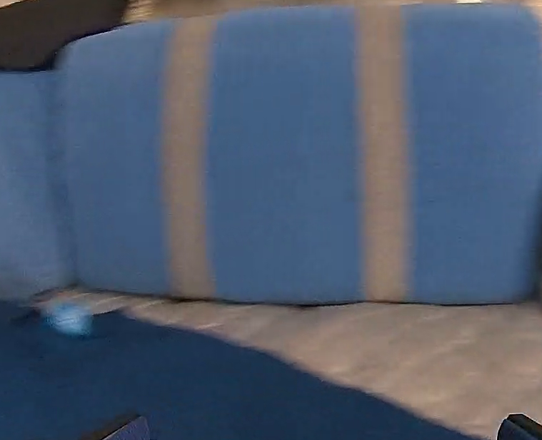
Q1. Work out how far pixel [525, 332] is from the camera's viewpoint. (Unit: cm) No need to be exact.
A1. 50cm.

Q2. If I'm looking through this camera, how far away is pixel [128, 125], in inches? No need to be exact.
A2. 24in.

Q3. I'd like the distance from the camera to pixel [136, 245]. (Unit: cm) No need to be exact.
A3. 61cm.

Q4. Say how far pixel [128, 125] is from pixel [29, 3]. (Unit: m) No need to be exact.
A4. 0.34m.

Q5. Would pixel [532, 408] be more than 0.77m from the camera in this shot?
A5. No.

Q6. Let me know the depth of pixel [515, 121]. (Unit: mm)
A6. 503mm.

